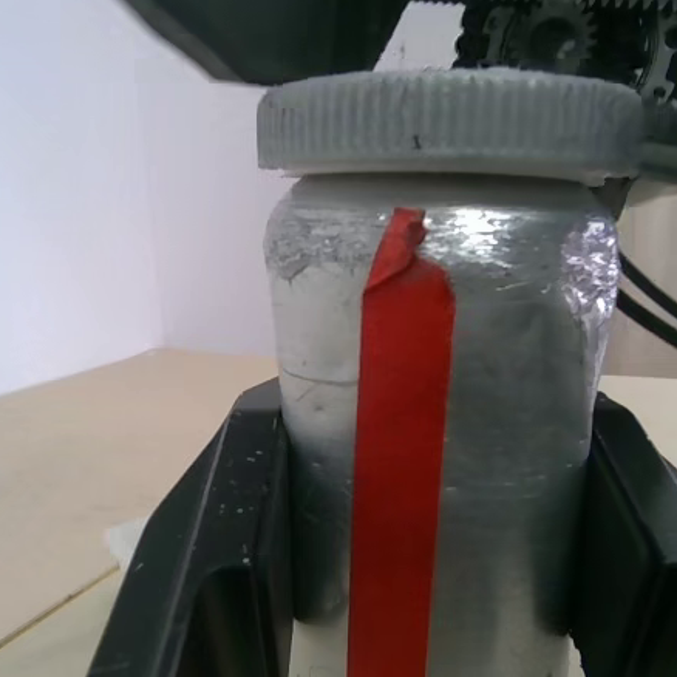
**Turned upside down by a half turn, would the image show the round grey lid in its left half?**
Yes

**If you were aiming the camera, would you swing it right or left to put the round grey lid dead centre?**
Right

**Scanning this photo from bottom to top, which of the smooth red tape strip or the round grey lid do you reach last?**
The round grey lid

